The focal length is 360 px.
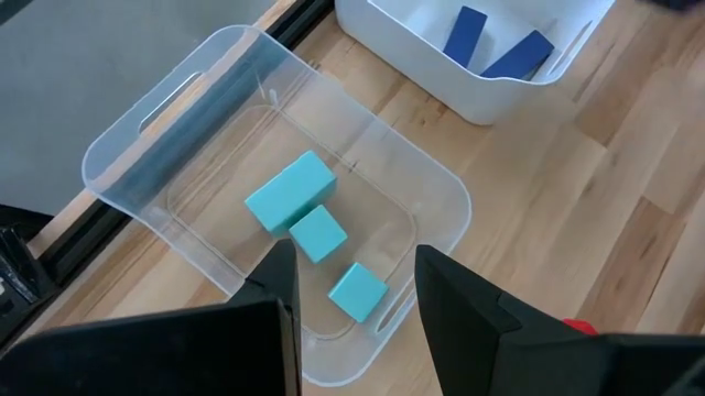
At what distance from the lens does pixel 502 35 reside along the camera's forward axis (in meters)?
0.33

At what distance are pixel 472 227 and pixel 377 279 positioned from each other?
0.10 m

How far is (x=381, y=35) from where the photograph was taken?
0.947 ft

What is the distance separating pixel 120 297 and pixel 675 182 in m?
0.46

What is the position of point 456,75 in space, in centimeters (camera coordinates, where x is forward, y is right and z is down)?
(26.7, 7.6, -9.5)

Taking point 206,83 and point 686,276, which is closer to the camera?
point 206,83

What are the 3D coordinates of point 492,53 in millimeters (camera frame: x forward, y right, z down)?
(324, 126, -136)

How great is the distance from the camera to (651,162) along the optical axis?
0.31 m

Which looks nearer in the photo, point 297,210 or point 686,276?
point 297,210

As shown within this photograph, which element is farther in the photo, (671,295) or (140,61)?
(140,61)

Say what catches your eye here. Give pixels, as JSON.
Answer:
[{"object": "clear bin", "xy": [166, 144]}]

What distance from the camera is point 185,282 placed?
261 mm

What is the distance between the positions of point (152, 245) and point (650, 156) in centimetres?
42.5

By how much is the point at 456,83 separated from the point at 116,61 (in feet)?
4.27

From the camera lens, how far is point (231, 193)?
0.914 ft

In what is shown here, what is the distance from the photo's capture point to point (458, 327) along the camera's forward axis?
73 mm

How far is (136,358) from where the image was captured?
38mm

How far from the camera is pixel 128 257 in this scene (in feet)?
0.86
